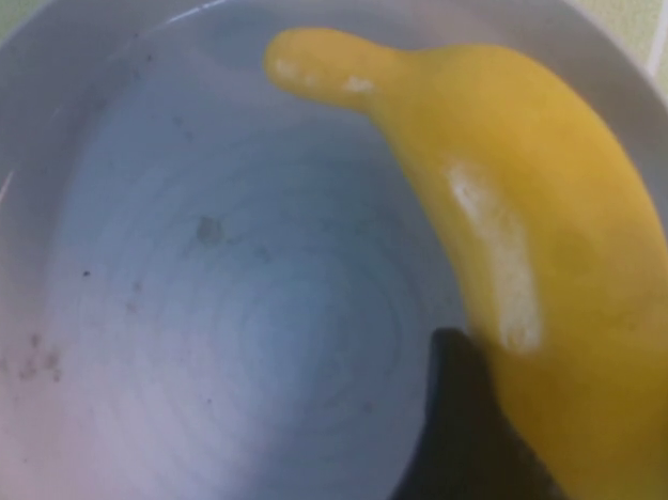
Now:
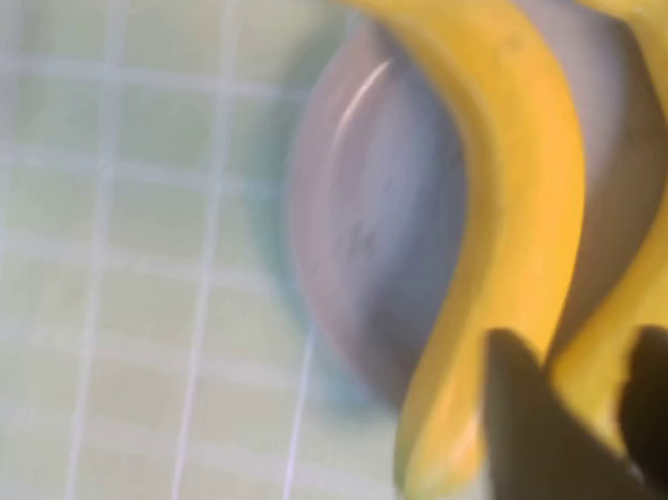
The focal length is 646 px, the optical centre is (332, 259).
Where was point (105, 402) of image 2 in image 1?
out of view
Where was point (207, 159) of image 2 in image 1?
out of view
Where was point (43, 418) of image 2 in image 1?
out of view
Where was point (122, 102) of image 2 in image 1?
out of view
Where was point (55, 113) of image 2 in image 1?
out of view
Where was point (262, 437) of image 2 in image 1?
out of view
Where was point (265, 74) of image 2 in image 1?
out of view
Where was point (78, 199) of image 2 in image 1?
out of view
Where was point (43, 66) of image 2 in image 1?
out of view
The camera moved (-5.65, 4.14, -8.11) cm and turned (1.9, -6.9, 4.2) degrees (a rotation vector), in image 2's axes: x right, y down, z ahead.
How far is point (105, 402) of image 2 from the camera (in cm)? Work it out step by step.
Match in image 1: out of view, so can't triangulate
Estimated depth ≈ 29.3 cm
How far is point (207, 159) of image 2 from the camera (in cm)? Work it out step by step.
Match in image 1: out of view, so can't triangulate
Estimated depth ≈ 27.5 cm
